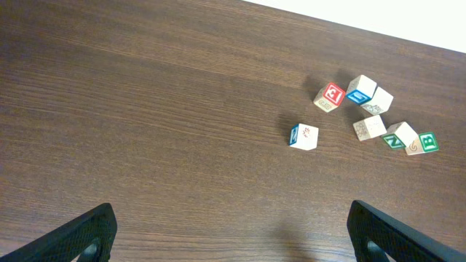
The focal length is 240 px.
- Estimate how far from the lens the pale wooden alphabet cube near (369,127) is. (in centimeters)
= 36.3
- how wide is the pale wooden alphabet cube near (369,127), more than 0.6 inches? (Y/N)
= Y
